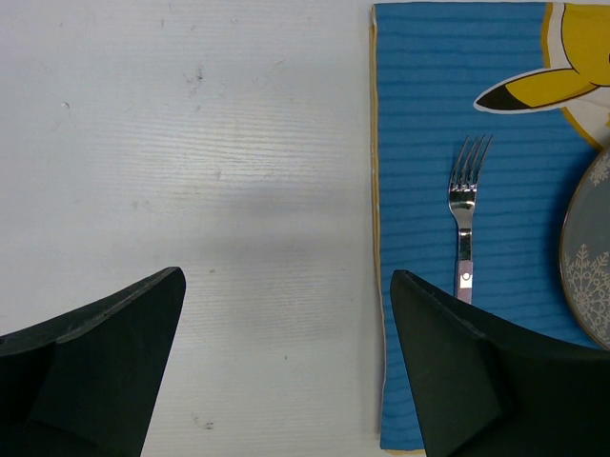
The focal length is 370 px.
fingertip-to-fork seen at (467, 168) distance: 8 inches
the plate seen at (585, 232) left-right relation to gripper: right
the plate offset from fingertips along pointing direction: 4 inches
